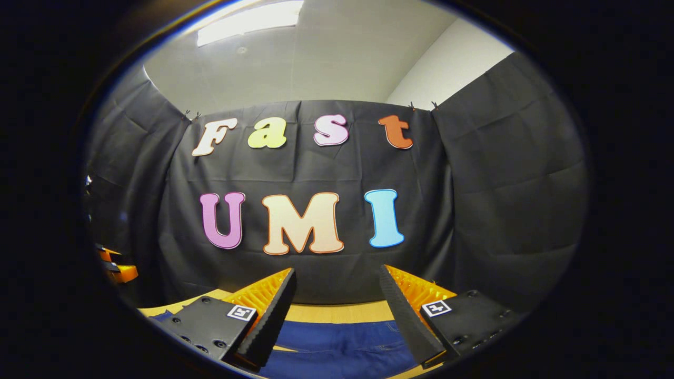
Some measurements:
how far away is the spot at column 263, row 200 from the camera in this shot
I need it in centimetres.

68.9 centimetres

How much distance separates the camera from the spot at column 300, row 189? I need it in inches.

28.6 inches

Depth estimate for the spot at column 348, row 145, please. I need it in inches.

32.3 inches

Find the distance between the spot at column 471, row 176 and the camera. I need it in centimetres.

73.6 centimetres

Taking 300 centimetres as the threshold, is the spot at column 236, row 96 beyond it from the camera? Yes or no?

no

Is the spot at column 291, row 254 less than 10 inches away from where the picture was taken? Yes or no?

no

